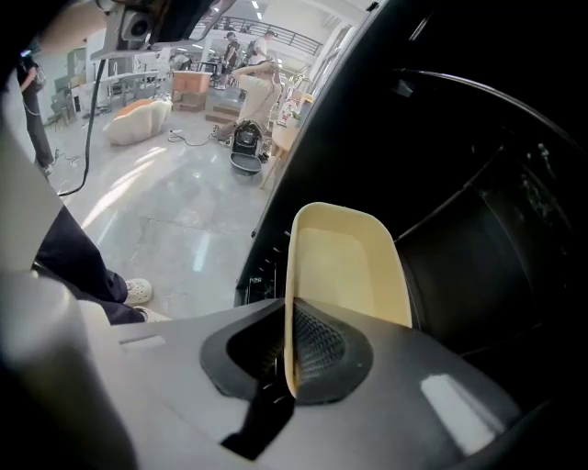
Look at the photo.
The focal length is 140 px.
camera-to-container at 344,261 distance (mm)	158
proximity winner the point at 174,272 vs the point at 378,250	point at 378,250
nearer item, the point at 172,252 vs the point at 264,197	point at 172,252
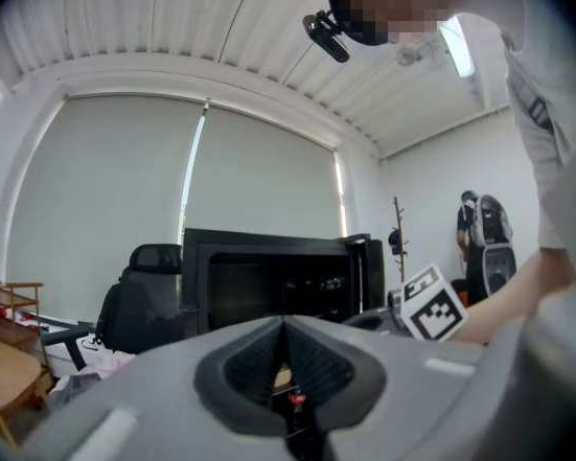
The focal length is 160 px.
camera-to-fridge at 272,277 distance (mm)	597
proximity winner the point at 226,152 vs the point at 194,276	point at 194,276
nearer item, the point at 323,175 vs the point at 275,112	point at 275,112
